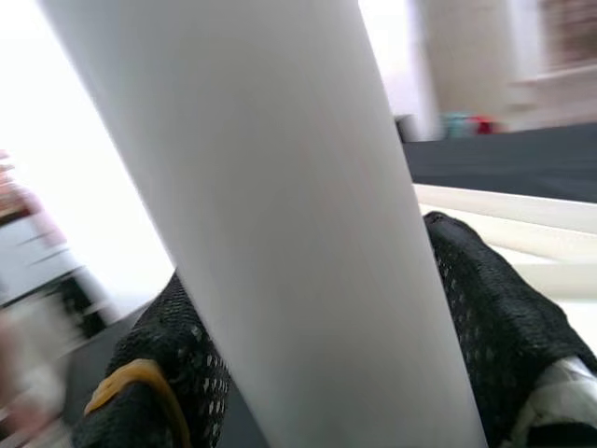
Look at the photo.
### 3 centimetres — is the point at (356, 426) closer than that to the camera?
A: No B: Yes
A

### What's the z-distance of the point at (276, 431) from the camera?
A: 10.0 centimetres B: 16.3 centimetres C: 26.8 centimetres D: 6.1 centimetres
D

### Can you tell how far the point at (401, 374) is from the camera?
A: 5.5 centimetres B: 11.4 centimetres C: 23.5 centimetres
A

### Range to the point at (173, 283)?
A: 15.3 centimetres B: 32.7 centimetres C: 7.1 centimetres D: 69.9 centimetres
C

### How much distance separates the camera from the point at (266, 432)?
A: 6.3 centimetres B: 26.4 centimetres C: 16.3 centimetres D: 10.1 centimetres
A

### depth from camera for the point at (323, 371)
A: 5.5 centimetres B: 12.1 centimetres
A

